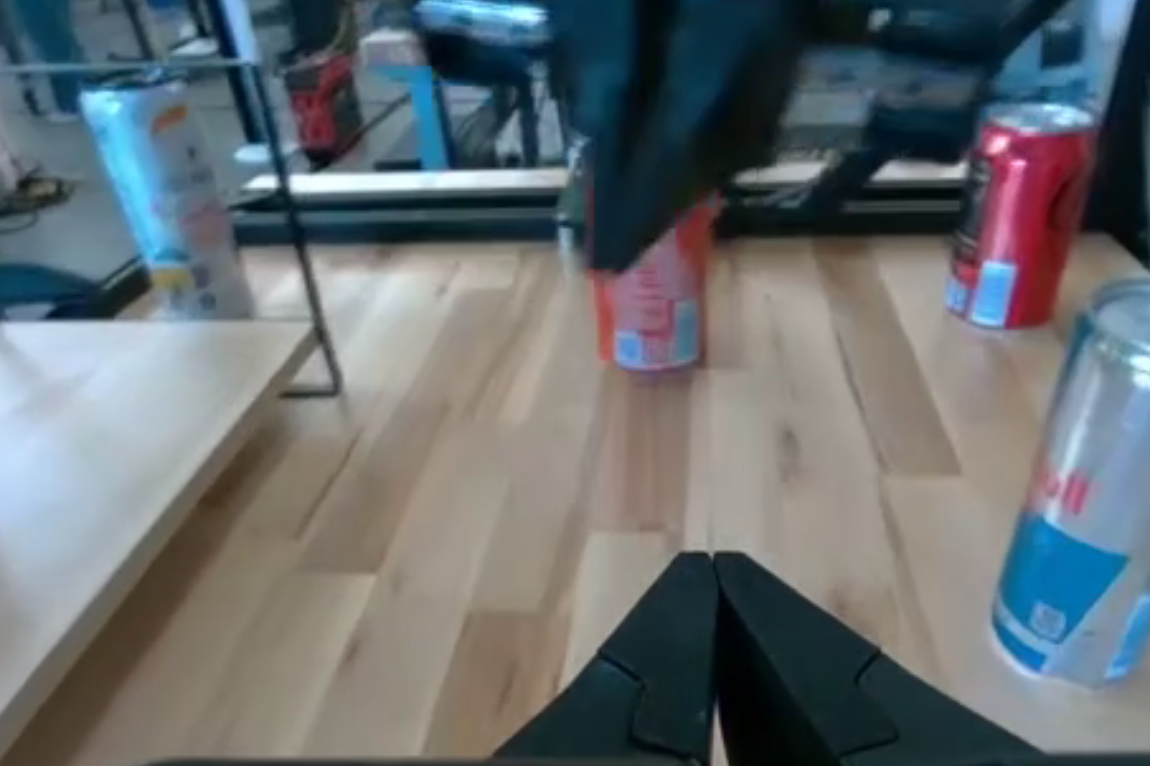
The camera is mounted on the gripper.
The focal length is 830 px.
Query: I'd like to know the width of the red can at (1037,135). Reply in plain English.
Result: The true width of the red can at (1037,135) is 0.064 meters.
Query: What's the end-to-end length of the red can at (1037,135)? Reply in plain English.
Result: Tip to tip, the red can at (1037,135) measures about 0.124 meters.
